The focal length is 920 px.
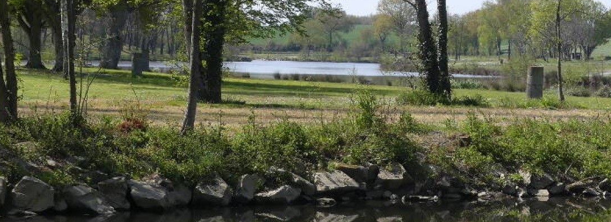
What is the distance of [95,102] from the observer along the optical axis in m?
24.2

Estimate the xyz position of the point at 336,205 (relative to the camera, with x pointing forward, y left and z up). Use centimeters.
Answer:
(1674, -57, -173)

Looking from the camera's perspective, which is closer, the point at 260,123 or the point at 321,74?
the point at 260,123

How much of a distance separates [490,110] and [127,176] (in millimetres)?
12044

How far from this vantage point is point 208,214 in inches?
613

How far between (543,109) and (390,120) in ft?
25.6

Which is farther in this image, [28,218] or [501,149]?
[501,149]

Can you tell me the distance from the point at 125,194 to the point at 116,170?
0.46 meters

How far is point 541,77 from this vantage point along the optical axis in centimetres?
3169

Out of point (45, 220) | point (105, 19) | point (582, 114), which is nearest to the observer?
point (45, 220)

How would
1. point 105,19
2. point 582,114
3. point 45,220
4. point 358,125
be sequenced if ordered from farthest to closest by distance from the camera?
point 105,19 > point 582,114 > point 358,125 > point 45,220

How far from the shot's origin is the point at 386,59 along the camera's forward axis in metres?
54.1

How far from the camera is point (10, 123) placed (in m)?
16.1

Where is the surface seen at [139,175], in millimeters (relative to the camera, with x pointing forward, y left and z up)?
(15796, 2847, -1106)

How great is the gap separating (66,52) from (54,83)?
2.17 m

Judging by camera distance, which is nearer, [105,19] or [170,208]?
[170,208]

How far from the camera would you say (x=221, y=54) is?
2679 cm

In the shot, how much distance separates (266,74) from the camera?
63.8 metres

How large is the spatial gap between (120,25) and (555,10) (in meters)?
24.0

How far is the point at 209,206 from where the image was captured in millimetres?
16111

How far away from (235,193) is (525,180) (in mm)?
5888

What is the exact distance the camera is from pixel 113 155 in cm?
1592

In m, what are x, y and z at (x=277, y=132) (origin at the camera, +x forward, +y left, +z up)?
(17.47, 0.54, -0.41)
